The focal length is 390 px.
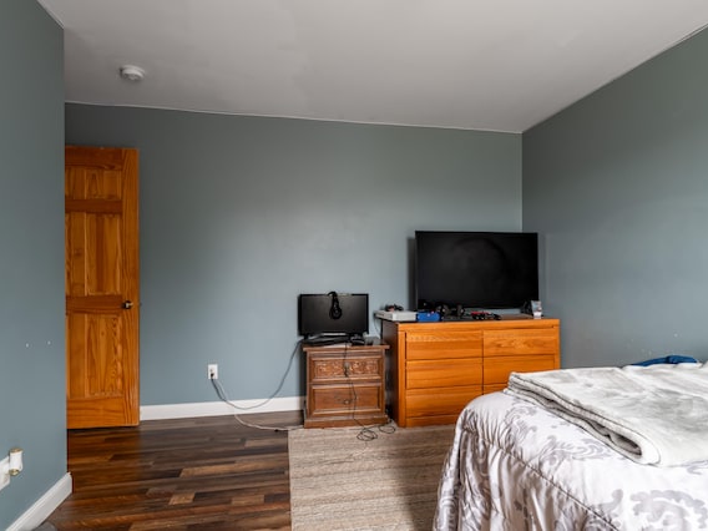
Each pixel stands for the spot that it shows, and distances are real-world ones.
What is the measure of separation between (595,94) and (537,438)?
2762 millimetres

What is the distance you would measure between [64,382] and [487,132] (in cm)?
369

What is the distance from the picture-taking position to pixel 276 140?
3.24 meters

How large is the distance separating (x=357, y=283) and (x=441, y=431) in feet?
4.35

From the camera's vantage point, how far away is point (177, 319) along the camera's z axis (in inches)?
121

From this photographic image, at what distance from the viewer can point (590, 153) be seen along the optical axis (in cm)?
281

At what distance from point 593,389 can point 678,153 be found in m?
1.86

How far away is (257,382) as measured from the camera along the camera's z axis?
3168 mm

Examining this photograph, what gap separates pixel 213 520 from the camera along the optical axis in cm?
175

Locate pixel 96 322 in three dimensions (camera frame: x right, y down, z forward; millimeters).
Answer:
(-1871, 412, 2809)

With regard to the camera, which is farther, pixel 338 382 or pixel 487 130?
pixel 487 130

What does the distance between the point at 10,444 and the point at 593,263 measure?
3446 millimetres

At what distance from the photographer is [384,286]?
133 inches

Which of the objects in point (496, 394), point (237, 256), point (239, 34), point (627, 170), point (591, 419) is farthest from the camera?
point (237, 256)

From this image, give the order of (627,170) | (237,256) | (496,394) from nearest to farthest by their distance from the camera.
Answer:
(496,394), (627,170), (237,256)

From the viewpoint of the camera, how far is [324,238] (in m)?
3.30

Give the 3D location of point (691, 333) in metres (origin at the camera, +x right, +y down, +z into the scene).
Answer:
(1.84, 0.37, 2.11)

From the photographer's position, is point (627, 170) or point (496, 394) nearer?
point (496, 394)

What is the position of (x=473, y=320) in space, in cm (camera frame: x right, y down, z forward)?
(93, 43, 301)

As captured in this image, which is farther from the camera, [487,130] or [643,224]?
[487,130]

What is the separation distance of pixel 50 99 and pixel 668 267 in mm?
3435

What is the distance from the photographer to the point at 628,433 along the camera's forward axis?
0.82 meters

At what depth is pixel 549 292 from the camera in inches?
129
